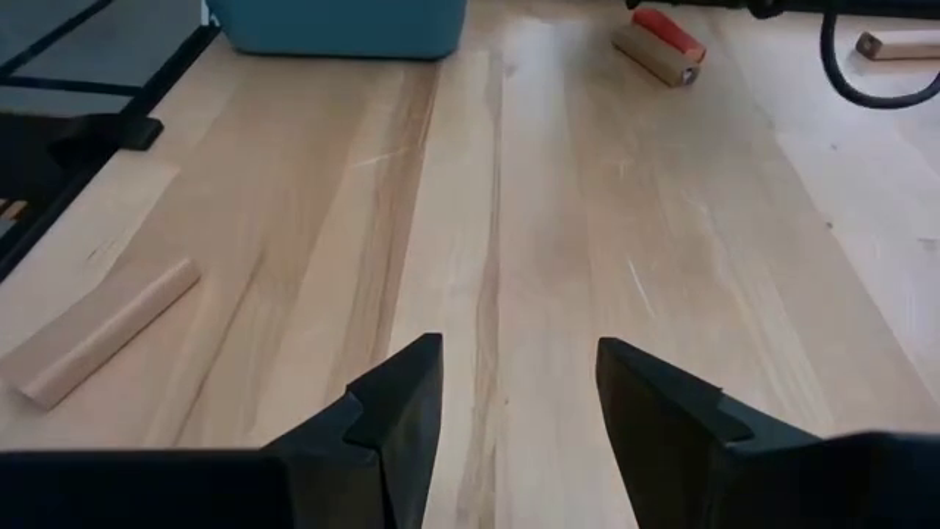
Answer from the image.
Figure out the distance from the fingertips to the plain tan wooden block at column 47, row 366. Tell me briefly.
Answer:
Close to 0.192 m.
